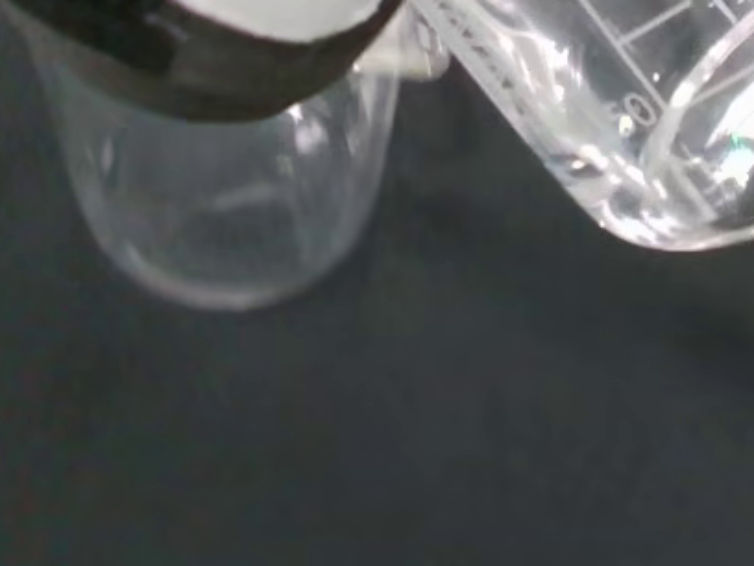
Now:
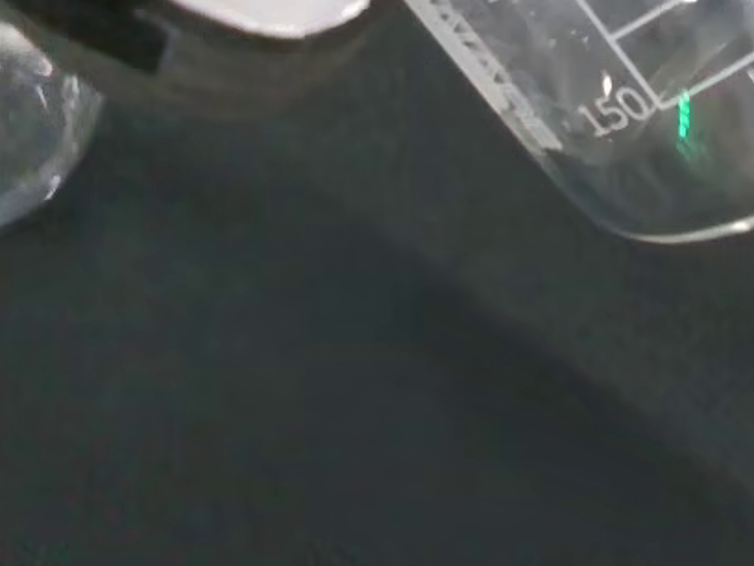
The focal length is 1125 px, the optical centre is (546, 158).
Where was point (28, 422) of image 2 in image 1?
[344, 459]
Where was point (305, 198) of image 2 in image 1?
[579, 228]
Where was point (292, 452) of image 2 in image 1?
[597, 480]
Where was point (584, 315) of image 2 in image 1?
out of view
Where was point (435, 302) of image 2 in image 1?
[722, 322]
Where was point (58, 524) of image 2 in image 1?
[380, 558]
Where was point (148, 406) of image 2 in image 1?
[453, 438]
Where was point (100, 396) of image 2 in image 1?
[407, 431]
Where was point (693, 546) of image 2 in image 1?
out of view
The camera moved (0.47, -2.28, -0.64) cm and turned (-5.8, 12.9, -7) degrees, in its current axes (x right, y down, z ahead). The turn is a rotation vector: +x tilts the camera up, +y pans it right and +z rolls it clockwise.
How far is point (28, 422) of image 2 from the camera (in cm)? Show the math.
In image 1: (344, 459)
Lens distortion: small
Without the rotation = (344, 459) rotated by (5.8, -12.9, 7) degrees = (43, 313)
Parallax in y = 313 − 422 = -109 px
Pixels from centre = 313 − 158 = 155 px
Depth = (focal length × move down − pixels from centre × move ahead) / parallax = (1125 × (-2.28) − 155 × (-0.64)) / (-109) = (-2565 − (-99.2)) / (-109) = -2465.8 / (-109) = 22.6 cm
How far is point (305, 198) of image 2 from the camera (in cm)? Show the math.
In image 1: (579, 228)
Lens distortion: small
Without the rotation = (579, 228) rotated by (5.8, -12.9, 7) degrees = (321, 102)
Parallax in y = 102 − 198 = -96 px
Pixels from centre = 102 − 158 = -56 px
Depth = (focal length × move down − pixels from centre × move ahead) / parallax = (1125 × (-2.28) − (-56) × (-0.64)) / (-96) = (-2565 − 35.84) / (-96) = -2600.84 / (-96) = 27.1 cm
